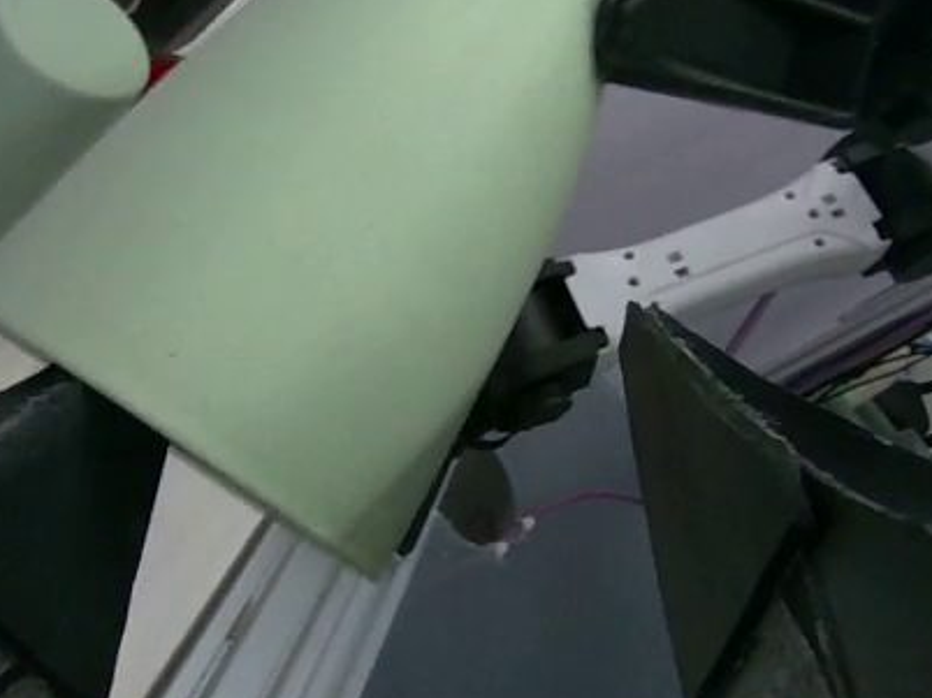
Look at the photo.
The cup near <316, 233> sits 36 mm from the gripper's fingertips.
